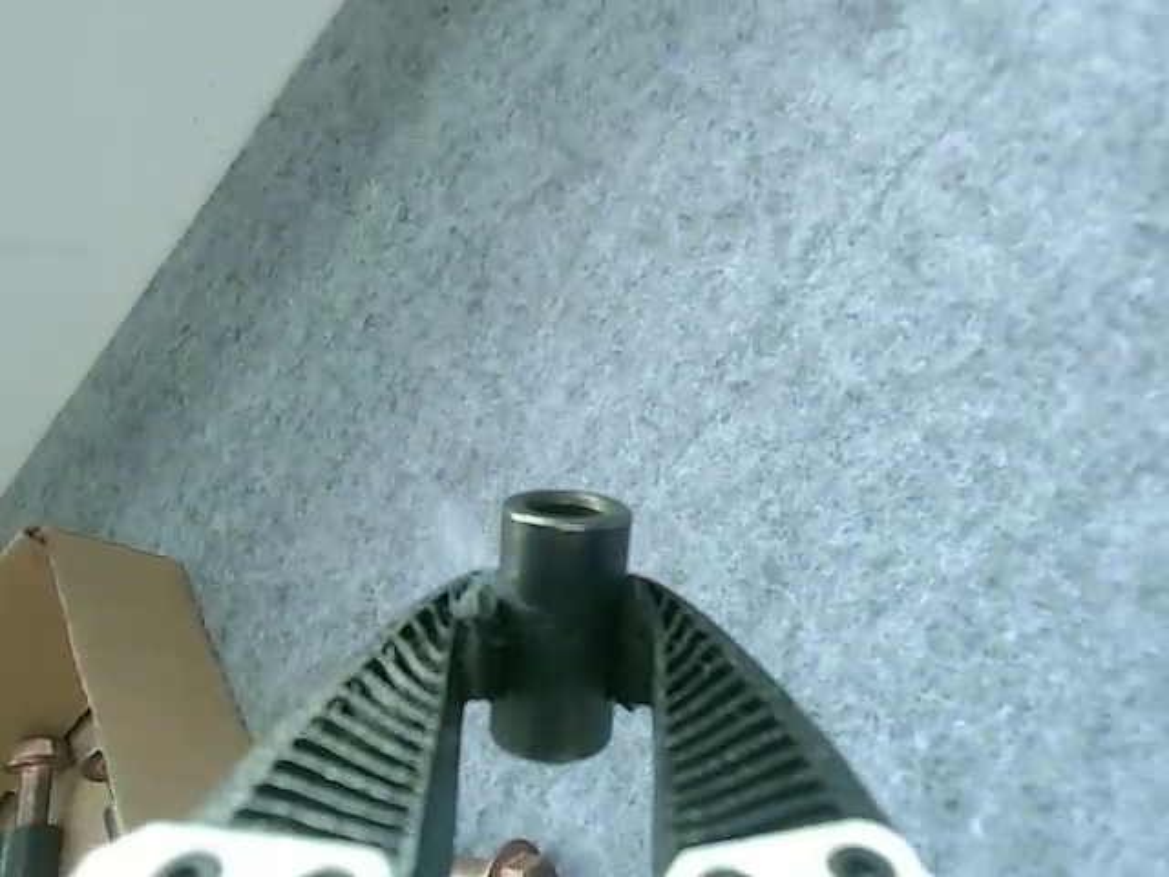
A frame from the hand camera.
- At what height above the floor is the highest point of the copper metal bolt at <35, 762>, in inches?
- about 0.8 in
